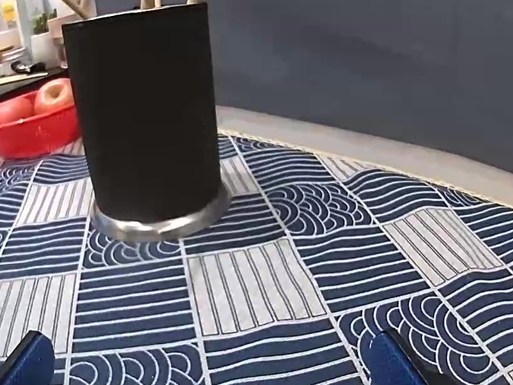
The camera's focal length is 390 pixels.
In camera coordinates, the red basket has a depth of 43.7 cm.
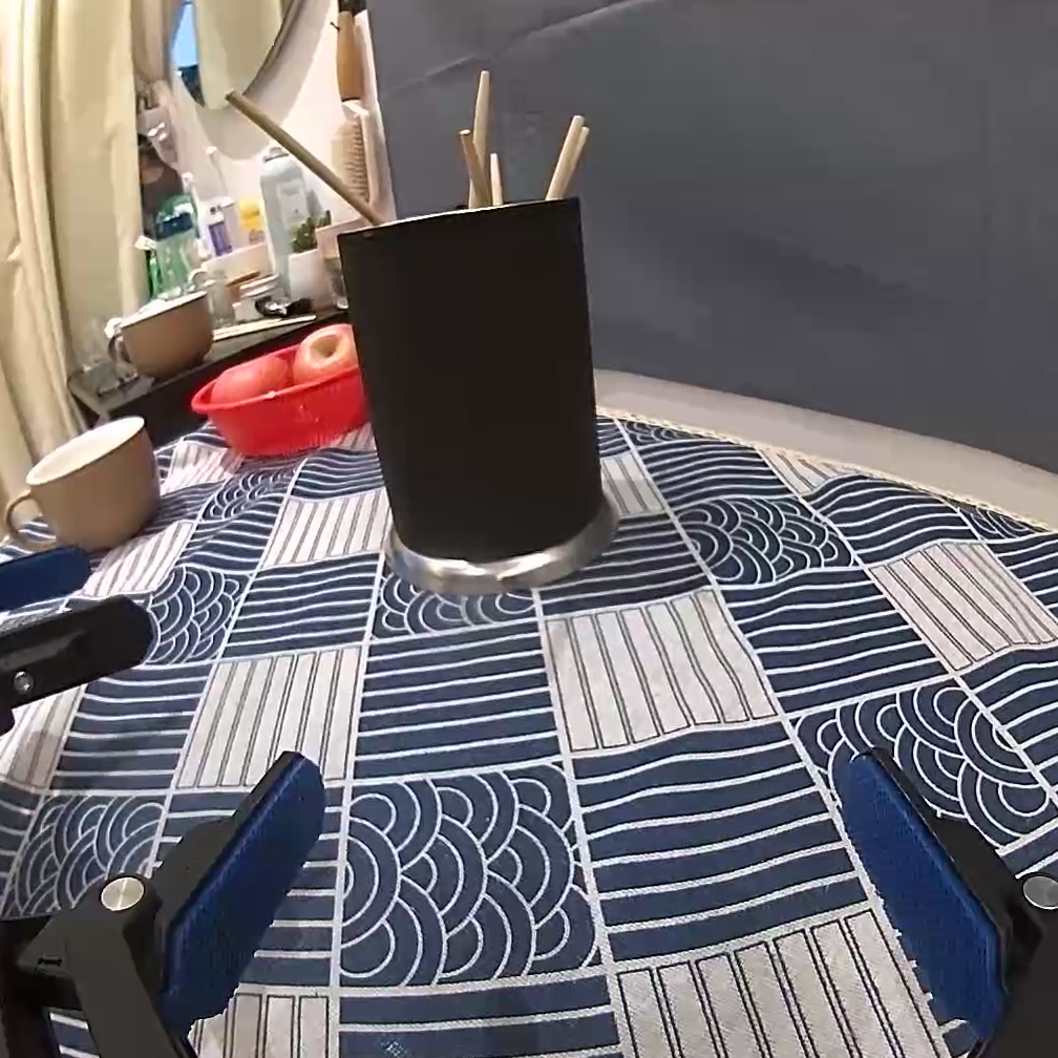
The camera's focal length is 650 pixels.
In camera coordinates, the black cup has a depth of 22.6 cm.
